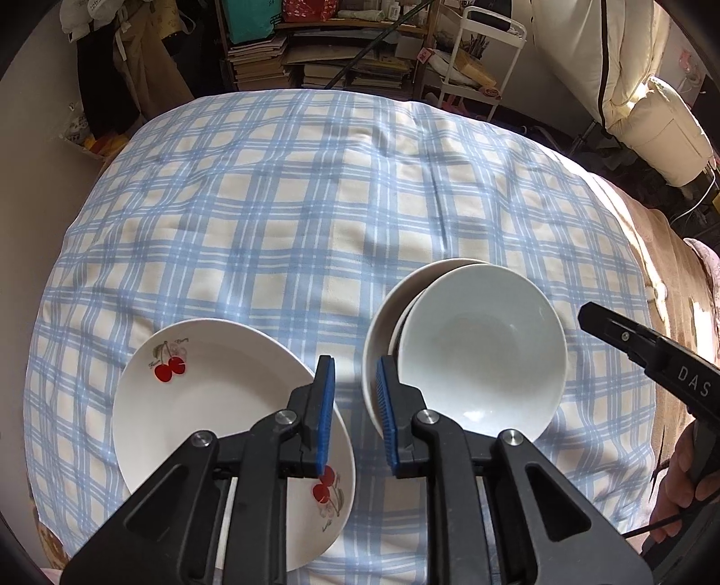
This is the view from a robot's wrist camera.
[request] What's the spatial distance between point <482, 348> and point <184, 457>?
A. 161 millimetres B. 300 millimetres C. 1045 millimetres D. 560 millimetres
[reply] A
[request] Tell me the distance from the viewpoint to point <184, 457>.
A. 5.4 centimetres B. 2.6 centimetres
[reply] A
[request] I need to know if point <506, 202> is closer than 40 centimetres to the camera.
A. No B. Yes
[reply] B
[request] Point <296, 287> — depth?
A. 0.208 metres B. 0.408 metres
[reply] A
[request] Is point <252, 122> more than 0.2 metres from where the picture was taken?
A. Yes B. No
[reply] A
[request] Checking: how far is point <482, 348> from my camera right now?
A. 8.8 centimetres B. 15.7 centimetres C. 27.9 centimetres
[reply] B
